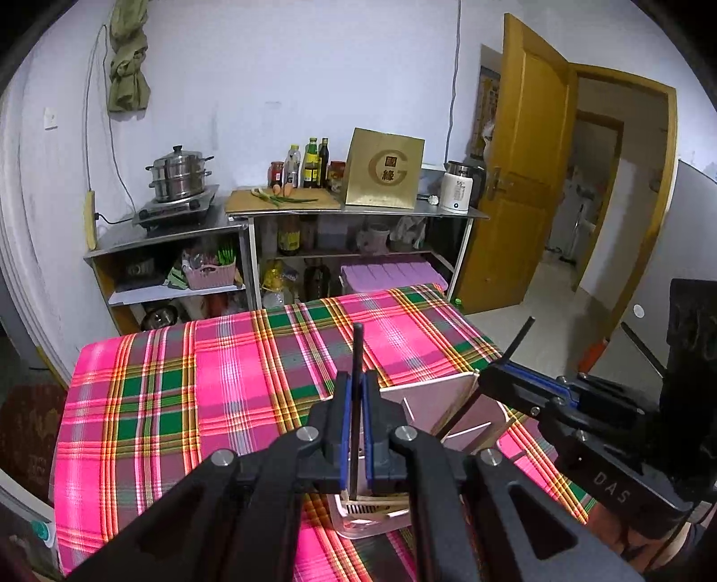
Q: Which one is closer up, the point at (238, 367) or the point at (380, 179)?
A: point at (238, 367)
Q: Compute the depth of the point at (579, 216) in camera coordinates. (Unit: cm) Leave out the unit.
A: 278.3
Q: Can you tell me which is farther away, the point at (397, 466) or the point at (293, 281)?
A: point at (293, 281)
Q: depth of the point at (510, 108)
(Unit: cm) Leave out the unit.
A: 95.8
